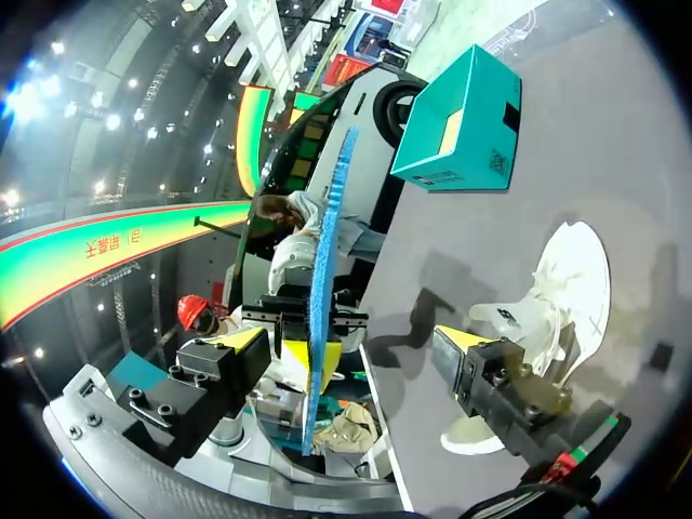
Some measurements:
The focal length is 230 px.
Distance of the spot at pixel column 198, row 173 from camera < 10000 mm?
Yes.
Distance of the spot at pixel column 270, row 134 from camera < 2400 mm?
No.
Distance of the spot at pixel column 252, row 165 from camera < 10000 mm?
Yes.
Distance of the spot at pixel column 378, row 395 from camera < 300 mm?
No.
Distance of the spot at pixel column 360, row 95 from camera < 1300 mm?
No.
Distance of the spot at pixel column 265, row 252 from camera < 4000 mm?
Yes.
